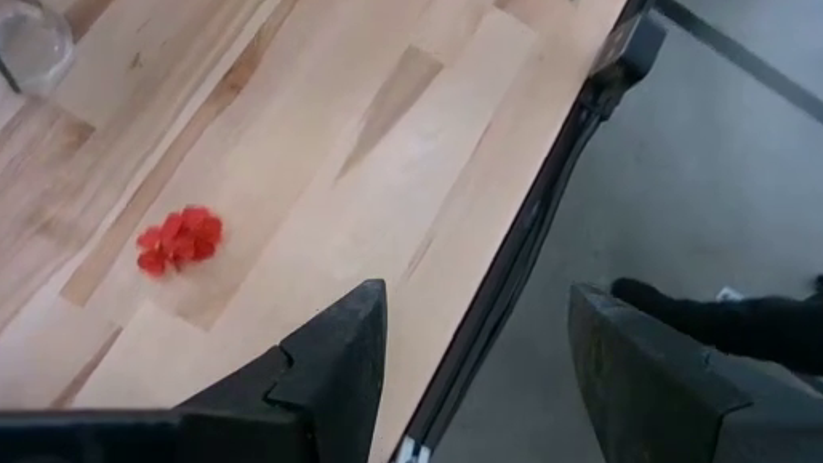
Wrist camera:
Measured end to end, the stray red bloom near (x=175, y=244) is approximately 2.1 in.
The depth at the stray red bloom near (x=175, y=244) is 12.6 in.
The 3D distance between the vase near (x=26, y=31) and the stray red bloom near (x=175, y=244) comes to 6.8 in.
